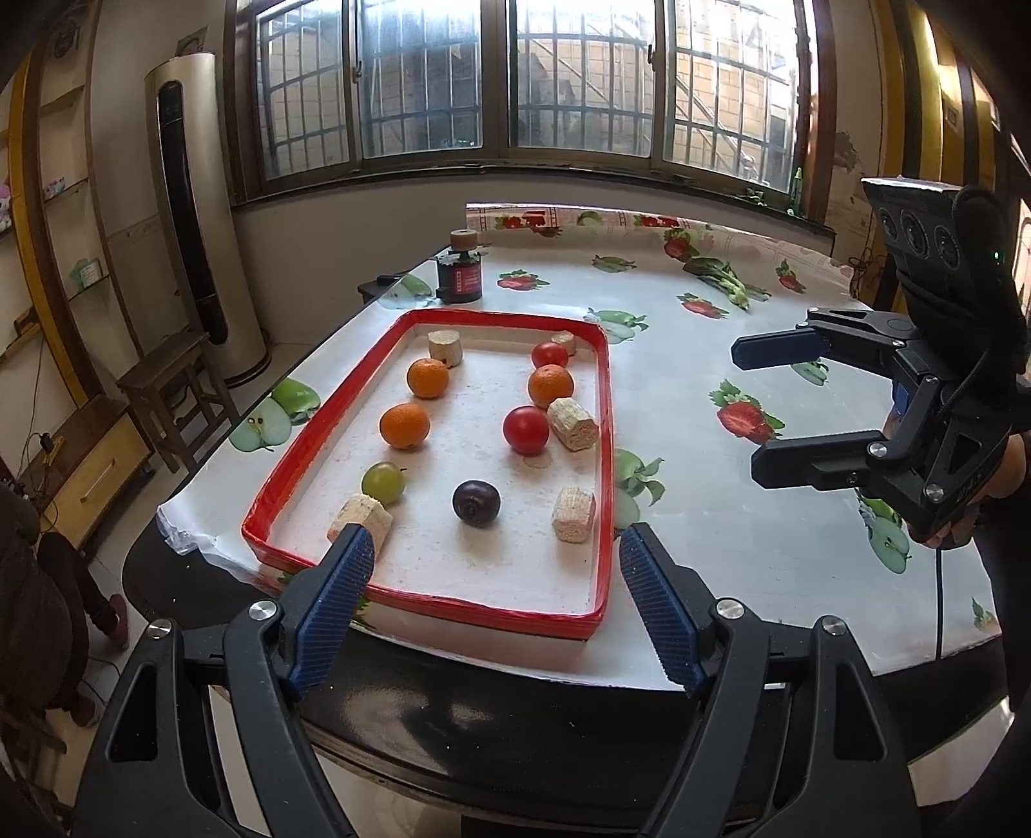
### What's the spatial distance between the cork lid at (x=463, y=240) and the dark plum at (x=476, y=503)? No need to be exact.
Around 36 cm.

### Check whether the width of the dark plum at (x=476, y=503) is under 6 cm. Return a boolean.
true

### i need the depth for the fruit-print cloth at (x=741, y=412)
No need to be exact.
32 cm from the camera.

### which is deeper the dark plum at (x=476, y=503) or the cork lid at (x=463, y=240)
Farther: the cork lid

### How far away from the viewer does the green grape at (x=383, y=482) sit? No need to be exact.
23 cm from the camera.

